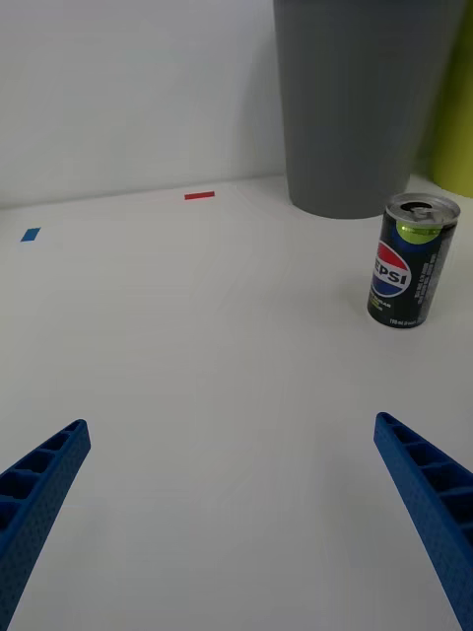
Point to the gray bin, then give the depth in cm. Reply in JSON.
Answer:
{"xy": [359, 100], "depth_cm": 40.2}

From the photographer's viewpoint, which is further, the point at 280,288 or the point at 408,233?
the point at 280,288

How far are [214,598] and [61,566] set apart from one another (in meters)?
0.084

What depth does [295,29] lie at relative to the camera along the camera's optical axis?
1.269 ft

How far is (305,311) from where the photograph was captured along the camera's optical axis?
366 mm

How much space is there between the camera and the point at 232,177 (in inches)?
24.75

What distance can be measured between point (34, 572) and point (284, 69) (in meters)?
0.503

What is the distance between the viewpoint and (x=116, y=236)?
51.3 centimetres

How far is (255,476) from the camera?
23.7 cm

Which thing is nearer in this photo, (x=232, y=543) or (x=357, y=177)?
(x=232, y=543)

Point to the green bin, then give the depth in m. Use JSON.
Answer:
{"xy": [455, 117], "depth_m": 0.488}

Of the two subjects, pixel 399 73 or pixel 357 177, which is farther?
pixel 357 177

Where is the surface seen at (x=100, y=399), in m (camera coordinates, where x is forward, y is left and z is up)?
(0.297, 0.104, -0.063)

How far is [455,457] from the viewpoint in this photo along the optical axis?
0.775 ft

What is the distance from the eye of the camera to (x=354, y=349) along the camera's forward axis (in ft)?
1.056

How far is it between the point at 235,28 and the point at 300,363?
0.454m

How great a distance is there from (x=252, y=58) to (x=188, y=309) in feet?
1.236

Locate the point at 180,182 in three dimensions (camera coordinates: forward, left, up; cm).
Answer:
(62.2, 8.7, 21.7)

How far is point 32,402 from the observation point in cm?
30.0
